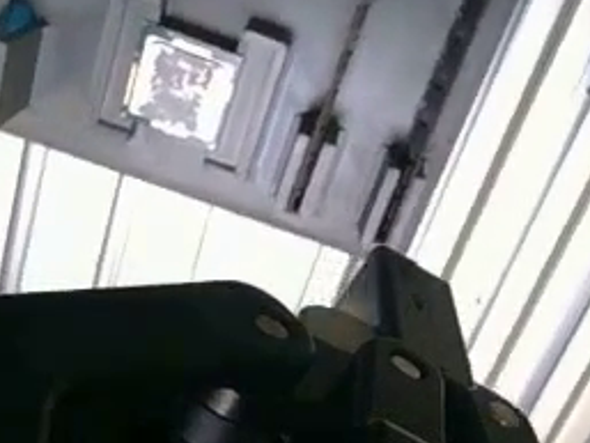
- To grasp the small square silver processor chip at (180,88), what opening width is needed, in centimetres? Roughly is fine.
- Maybe 4 centimetres.
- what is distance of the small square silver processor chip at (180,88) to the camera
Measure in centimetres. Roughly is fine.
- Maybe 33 centimetres.
